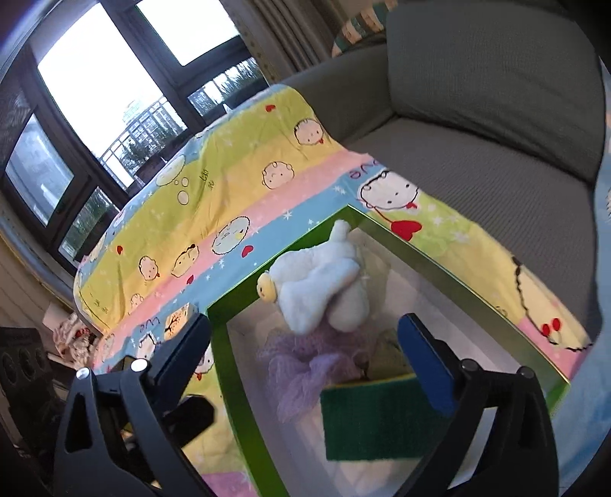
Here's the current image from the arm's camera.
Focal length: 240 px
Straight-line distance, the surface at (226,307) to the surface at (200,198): 378 mm.
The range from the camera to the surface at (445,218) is 267 mm.
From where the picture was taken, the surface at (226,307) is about 252 mm away.
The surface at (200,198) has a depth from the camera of 527 mm.
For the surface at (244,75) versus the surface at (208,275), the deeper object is the surface at (244,75).
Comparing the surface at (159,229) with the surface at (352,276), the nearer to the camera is the surface at (352,276).
